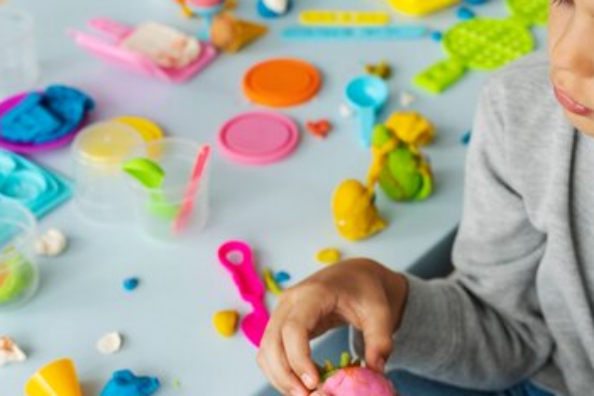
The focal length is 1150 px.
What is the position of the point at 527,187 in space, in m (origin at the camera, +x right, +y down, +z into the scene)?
(0.17, -0.01, 0.87)

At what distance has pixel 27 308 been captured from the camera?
833 millimetres

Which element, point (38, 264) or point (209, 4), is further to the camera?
point (209, 4)

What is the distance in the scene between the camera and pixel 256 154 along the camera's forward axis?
0.97 m

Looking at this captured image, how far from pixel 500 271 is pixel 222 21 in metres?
0.37

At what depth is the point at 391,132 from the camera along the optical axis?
3.17 feet

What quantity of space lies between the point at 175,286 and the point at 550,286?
29 cm

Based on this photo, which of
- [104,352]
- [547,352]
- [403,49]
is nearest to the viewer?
[104,352]

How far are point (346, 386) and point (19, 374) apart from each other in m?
0.23

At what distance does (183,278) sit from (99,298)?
6cm

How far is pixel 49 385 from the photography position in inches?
29.7

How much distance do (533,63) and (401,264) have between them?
18 centimetres

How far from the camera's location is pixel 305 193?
94cm

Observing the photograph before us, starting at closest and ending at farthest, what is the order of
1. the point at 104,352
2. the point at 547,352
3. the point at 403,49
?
1. the point at 104,352
2. the point at 547,352
3. the point at 403,49

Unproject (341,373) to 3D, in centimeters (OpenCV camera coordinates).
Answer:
(3, 11, 72)

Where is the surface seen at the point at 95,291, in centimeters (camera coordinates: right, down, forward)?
(-15, 7, 85)

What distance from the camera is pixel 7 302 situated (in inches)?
32.7

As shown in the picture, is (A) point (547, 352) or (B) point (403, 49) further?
(B) point (403, 49)

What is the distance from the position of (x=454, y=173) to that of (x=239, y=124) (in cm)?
19

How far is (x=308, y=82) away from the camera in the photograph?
3.44ft

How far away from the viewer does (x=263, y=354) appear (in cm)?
77

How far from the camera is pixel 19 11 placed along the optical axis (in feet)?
3.72
